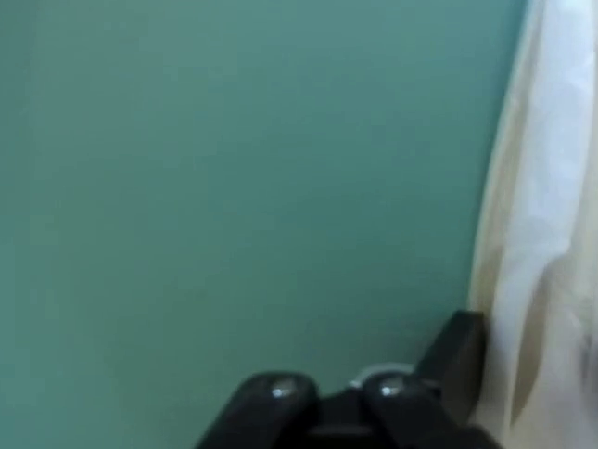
### depth from camera for pixel (591, 47)
Report lengths in cm. Number only.
14.1

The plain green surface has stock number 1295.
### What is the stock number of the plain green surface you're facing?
The green surface's stock number is 1295.

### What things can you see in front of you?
A green surface, whitish folded material, black gripper parts

### what is distance of the point at (174, 211) to the camera
Report lengths in cm. Number only.
15.8

### How far away does pixel (11, 171) sit from the point where this was shot in cm? Number only.
15.4

### Depth of pixel (54, 123) from the viewer in cm? Number only.
15.5

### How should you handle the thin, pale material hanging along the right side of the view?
Grip it gently and move slowly so it doesn't snag or tear.

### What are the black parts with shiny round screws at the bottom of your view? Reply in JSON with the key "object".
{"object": "gripper"}

